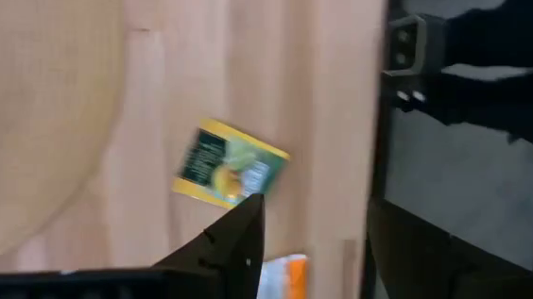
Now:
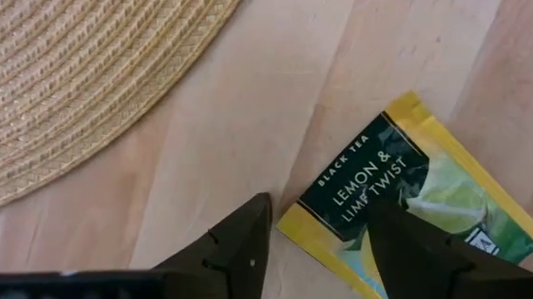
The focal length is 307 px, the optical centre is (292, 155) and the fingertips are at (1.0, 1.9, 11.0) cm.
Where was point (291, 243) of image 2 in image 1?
[185, 196]
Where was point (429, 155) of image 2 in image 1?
[224, 139]
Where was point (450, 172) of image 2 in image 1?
[235, 142]
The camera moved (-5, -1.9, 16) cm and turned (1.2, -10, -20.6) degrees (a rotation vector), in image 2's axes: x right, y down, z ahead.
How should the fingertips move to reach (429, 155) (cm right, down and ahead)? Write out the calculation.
In image 1: (224, 139)
Lens distortion: small
With the camera's turn undone = (224, 139) rotated by (-1.2, 10, 20.6) degrees = (286, 133)
Disparity in x = 286 − 429 = -143 px
Pixels from centre = 286 − 292 = -6 px
Depth = (focal length × move right − pixels from centre × move ahead) ÷ disparity = (307 × (-5) − (-6) × 16) ÷ (-143) = (-1535 − (-96)) ÷ (-143) = -1439 ÷ (-143) = 10.1 cm
Right of the camera = (x − centre x) × depth ÷ focal length = (429 − 292) × 10.1 ÷ 307 = 4.5 cm
Down from the camera = (y − centre y) × depth ÷ focal length = (155 − 155) × 10.1 ÷ 307 = 0.0 cm
From the fingertips = (right, down, depth) − fingertips = (4.5, 0.0, 10.1) − (1.0, 1.9, 11.0) = (3.5, -1.9, -0.9) cm
Between the fingers? no
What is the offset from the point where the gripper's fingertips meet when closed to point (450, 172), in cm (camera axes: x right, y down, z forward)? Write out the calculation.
In image 1: (235, 142)
Lens distortion: small
With the camera's turn undone = (235, 142) rotated by (-1.2, 10, 20.6) degrees = (295, 139)
Disparity in x = 295 − 450 = -155 px
Pixels from centre = 295 − 292 = 3 px
Depth = (focal length × move right − pixels from centre × move ahead) ÷ disparity = (307 × (-5) − 3 × 16) ÷ (-155) = (-1535 − 48) ÷ (-155) = -1583 ÷ (-155) = 10.2 cm
Right of the camera = (x − centre x) × depth ÷ focal length = (450 − 292) × 10.2 ÷ 307 = 5.2 cm
Down from the camera = (y − centre y) × depth ÷ focal length = (172 − 155) × 10.2 ÷ 307 = 0.6 cm
From the fingertips = (right, down, depth) − fingertips = (5.2, 0.6, 10.2) − (1.0, 1.9, 11.0) = (4.2, -1.3, -0.8) cm
Between the fingers? maybe
